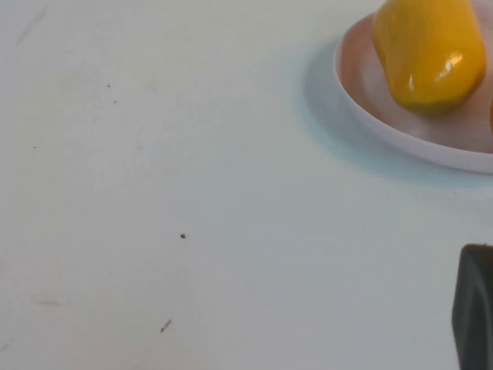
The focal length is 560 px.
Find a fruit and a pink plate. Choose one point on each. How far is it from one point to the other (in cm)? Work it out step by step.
Fruit: at (426, 29), depth ≈ 30.6 cm
Pink plate: at (456, 140), depth ≈ 32.2 cm
Gap across the image ≈ 6.3 cm
Depth gap = 32.2 − 30.6 = 1.6 cm
Total distance = √(gap across the image² + depth gap²) = √(6.3² + 1.6²) = 6.5 cm
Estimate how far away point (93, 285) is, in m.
0.27
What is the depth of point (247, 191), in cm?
30.4
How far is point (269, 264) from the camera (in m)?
0.27
